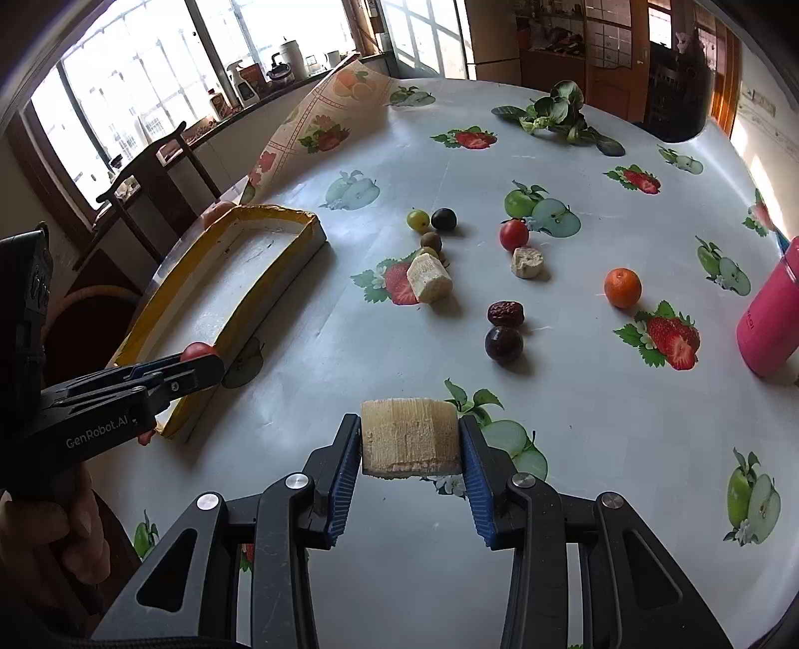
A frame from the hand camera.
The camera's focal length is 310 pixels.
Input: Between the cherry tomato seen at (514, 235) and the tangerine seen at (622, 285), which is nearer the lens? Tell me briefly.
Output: Going with the tangerine.
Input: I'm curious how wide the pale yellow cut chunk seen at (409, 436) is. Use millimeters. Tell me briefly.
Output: Approximately 33 mm.
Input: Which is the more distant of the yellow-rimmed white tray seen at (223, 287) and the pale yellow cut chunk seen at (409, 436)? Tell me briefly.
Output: The yellow-rimmed white tray, by depth.
